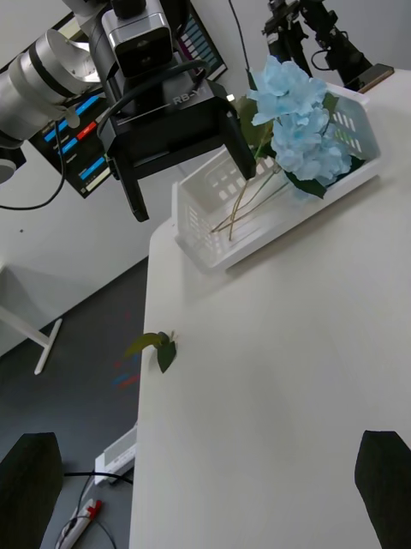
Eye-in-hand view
(1) how far away is the surface at x=342, y=514 from the camera in this shot
Report lengths in feet.
Solution: As far as I can tell, the surface at x=342, y=514 is 0.9 feet from the camera.
(2) Looking at this photo, what's the depth of the surface at x=80, y=305? Report lengths in feet.
Solution: Measured from the camera, the surface at x=80, y=305 is 9.9 feet away.
(3) How much farther into the scene does the surface at x=114, y=432 lie than the surface at x=296, y=104? Report lengths in feet.
Solution: Seen from the camera, the surface at x=114, y=432 lies further off than the surface at x=296, y=104 by about 3.9 feet.
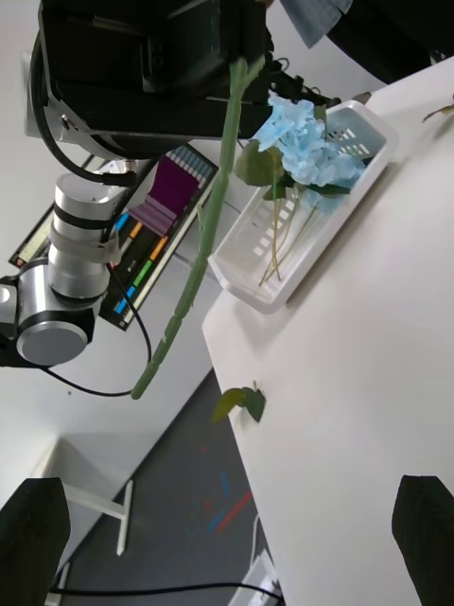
(4) how far away is the surface at x=396, y=329 from the camera in this shot
Report lengths in feet.
Solution: As far as I can tell, the surface at x=396, y=329 is 1.4 feet from the camera.
(5) Looking at this photo, what's the depth of the surface at x=218, y=253? Report lengths in feet.
Solution: Measured from the camera, the surface at x=218, y=253 is 2.8 feet away.
(6) How much farther into the scene does the surface at x=237, y=367 lie than the surface at x=426, y=189? Report lengths in feet.
Solution: Seen from the camera, the surface at x=237, y=367 lies further off than the surface at x=426, y=189 by about 0.7 feet.
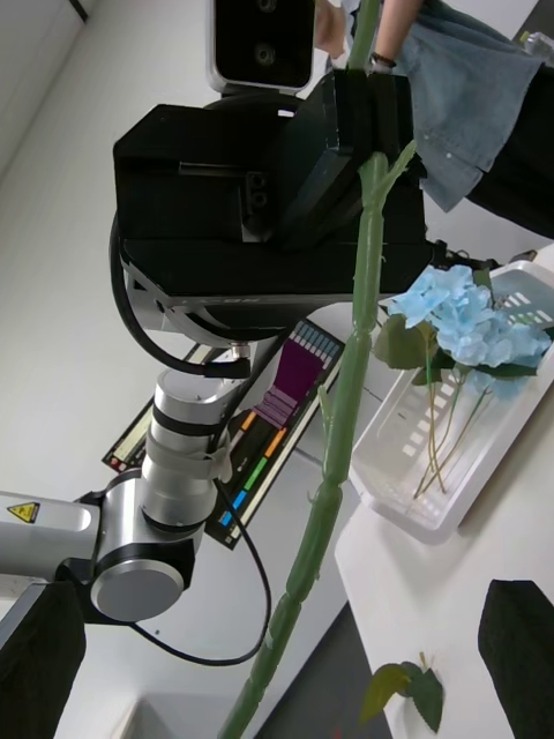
(7) how far away is the surface at x=352, y=721 from the camera in this shot
Report lengths in feet.
Solution: As far as I can tell, the surface at x=352, y=721 is 6.0 feet from the camera.
(8) Looking at this photo, what's the depth of the surface at x=148, y=682? Report lengths in feet.
Solution: Measured from the camera, the surface at x=148, y=682 is 8.1 feet away.
